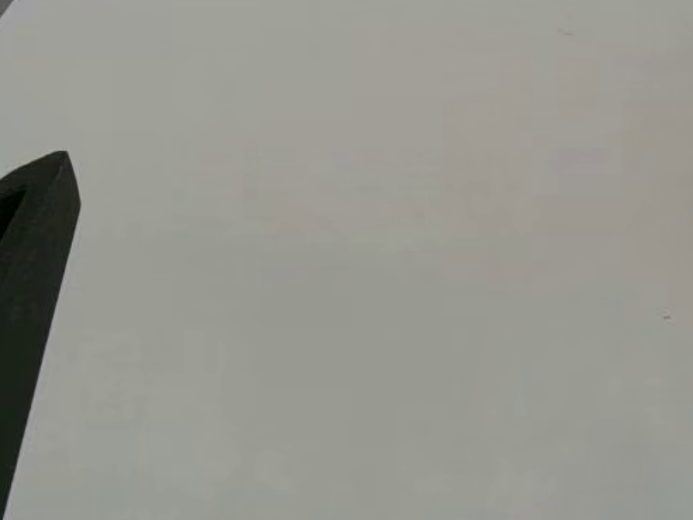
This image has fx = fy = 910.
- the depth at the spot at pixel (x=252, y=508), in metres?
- 0.283 m
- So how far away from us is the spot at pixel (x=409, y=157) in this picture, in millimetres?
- 419 mm
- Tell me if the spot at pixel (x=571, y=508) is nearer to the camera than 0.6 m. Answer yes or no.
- yes
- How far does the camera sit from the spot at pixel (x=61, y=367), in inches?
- 12.6 in
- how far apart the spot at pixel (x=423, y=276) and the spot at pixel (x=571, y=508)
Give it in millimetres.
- 109 mm
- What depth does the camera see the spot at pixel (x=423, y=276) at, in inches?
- 14.2 in
